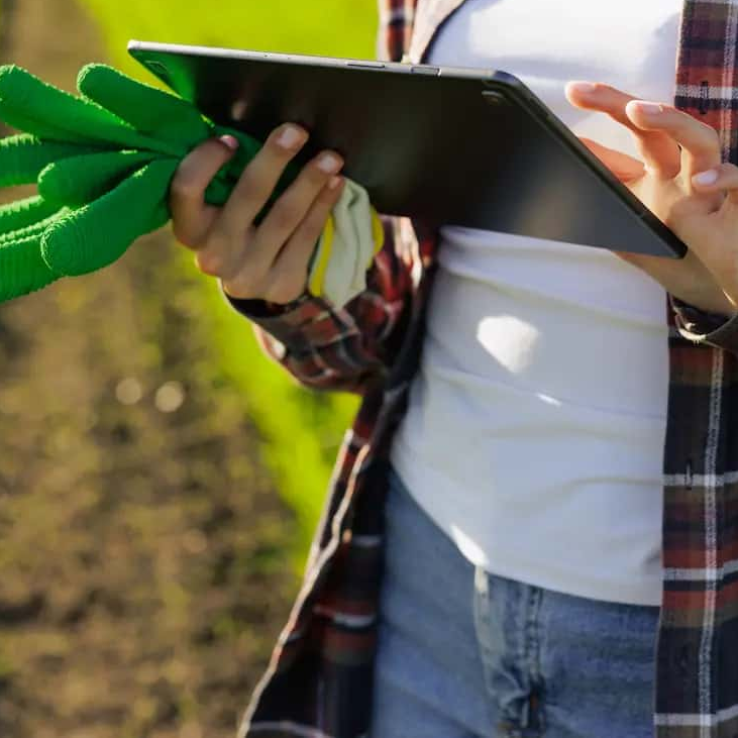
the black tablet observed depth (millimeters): 950
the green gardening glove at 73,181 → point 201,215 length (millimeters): 76
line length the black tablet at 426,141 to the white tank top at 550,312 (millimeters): 133
